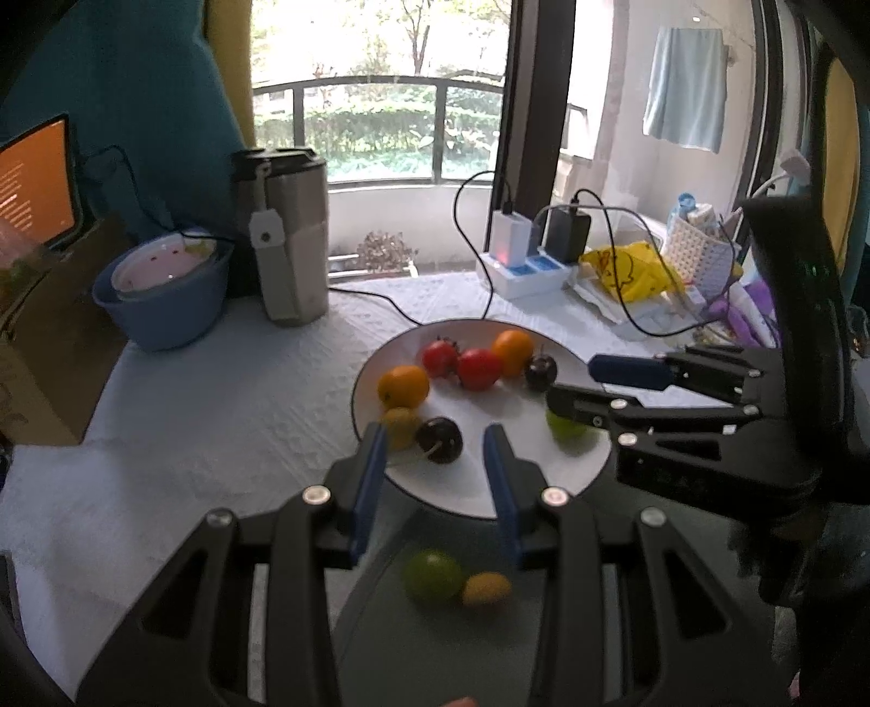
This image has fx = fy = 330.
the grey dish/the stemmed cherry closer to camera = the grey dish
